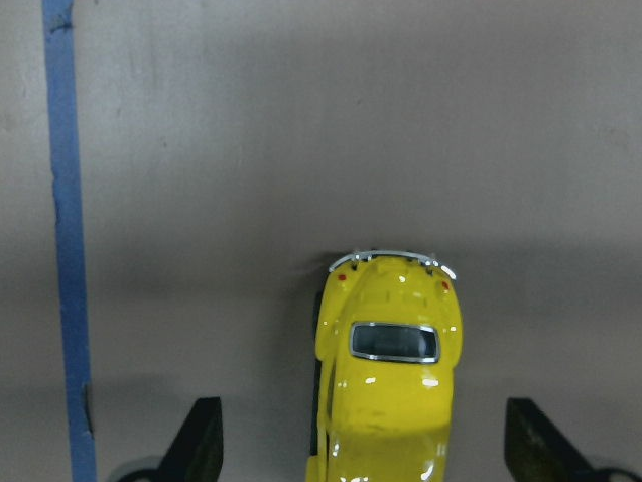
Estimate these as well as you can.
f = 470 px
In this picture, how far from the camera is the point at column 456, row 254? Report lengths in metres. roughly 0.16 m
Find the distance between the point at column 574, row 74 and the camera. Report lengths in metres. roughly 0.15 m
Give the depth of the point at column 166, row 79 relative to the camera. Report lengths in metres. roughly 0.16 m
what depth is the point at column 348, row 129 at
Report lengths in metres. roughly 0.16 m
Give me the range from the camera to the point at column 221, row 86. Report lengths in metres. roughly 0.16 m
